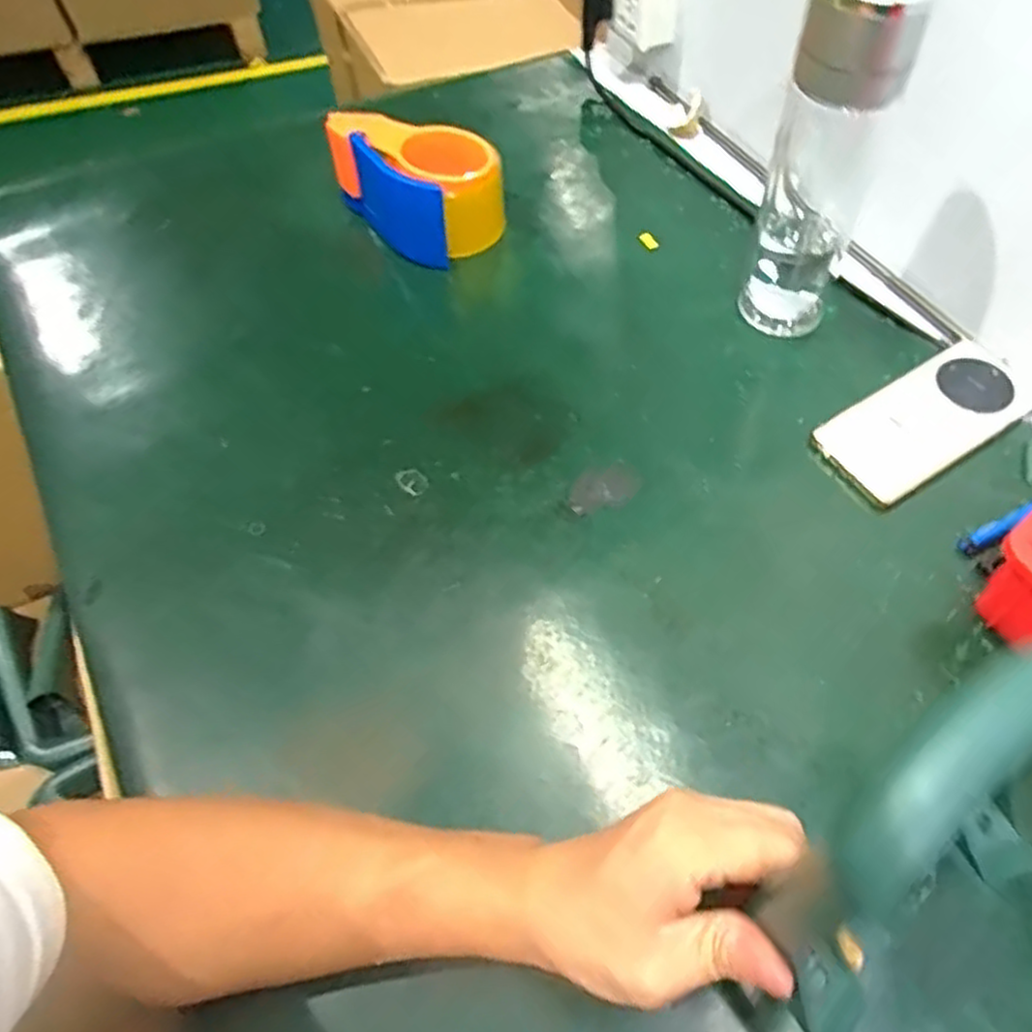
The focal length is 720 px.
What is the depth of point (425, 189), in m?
0.574
